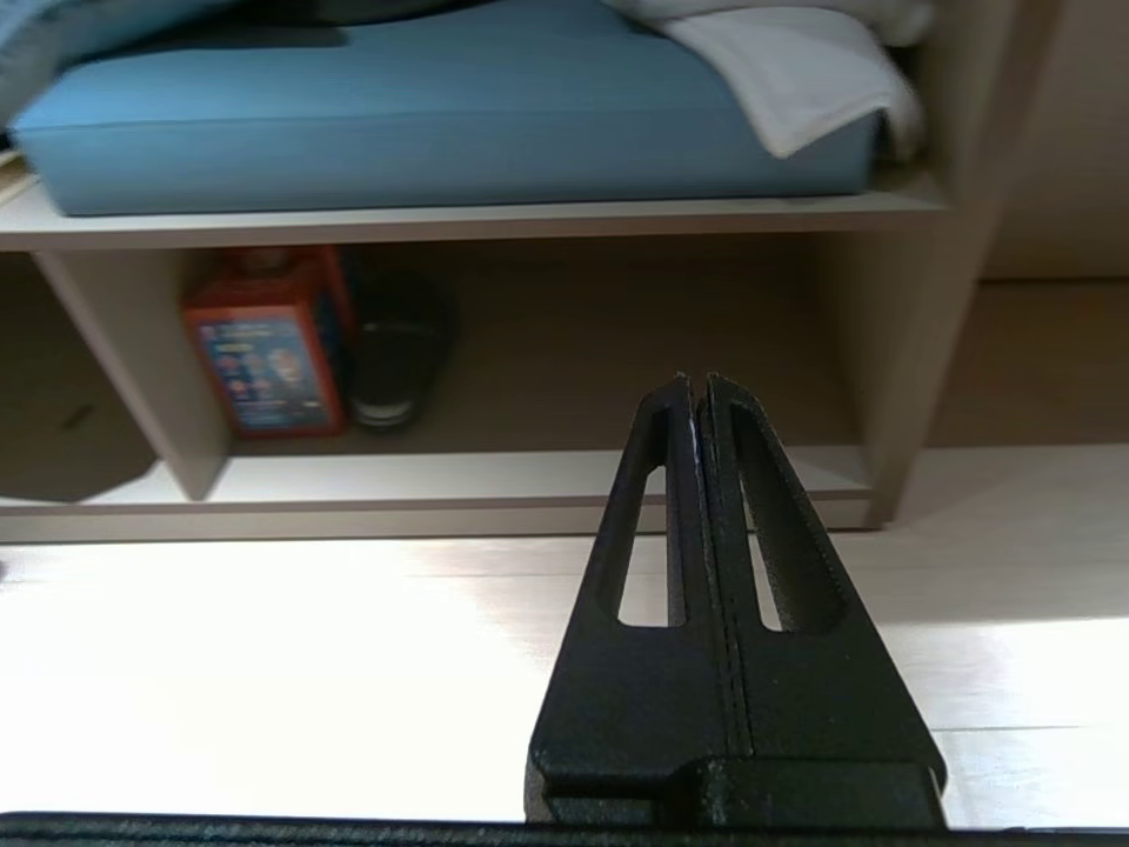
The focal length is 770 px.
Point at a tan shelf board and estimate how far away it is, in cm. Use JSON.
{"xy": [22, 225], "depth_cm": 65.3}
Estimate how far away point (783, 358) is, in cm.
104.8
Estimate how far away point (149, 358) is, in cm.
78.9
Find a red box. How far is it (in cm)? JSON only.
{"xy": [264, 319], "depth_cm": 84.4}
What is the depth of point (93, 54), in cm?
65.9
